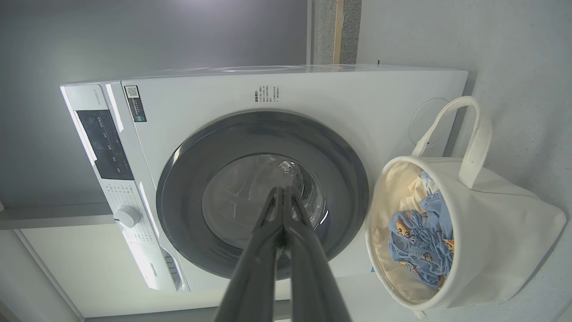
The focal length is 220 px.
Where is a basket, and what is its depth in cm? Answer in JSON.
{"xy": [495, 250], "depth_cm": 31.6}
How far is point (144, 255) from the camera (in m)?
0.550
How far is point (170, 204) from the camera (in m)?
0.459
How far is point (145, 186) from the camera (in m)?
0.464
